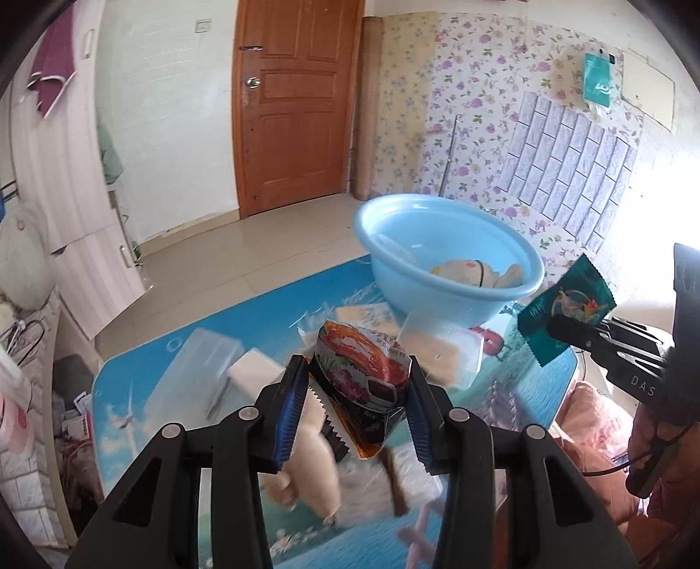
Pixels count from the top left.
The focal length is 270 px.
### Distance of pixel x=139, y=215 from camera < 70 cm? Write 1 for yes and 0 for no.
0

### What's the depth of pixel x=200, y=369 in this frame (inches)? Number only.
8.2

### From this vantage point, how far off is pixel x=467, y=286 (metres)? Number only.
0.225

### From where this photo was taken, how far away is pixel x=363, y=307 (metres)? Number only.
0.295

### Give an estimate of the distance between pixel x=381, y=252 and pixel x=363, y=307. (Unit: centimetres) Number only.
6.7

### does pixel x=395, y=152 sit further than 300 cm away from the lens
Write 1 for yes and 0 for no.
0

